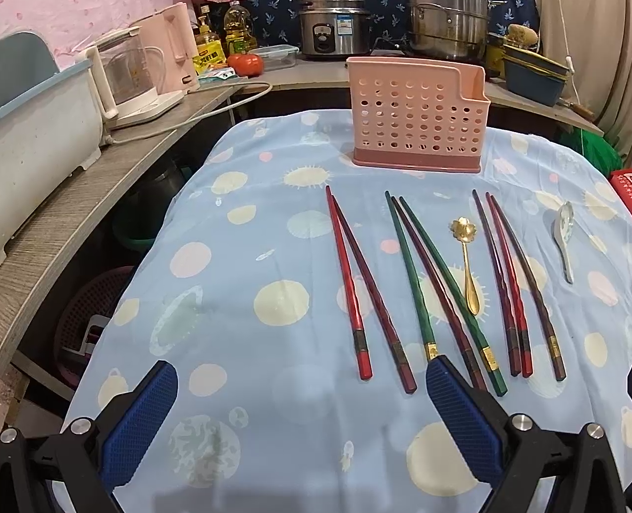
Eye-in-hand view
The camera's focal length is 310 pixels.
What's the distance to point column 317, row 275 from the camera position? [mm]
271 millimeters
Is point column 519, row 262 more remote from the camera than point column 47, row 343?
No
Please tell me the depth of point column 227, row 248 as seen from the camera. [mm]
303 millimeters
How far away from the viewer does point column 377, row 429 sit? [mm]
171 millimeters
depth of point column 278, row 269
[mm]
278 millimeters
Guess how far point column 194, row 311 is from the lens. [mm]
248 millimeters
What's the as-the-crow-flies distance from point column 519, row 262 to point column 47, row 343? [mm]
794 millimeters
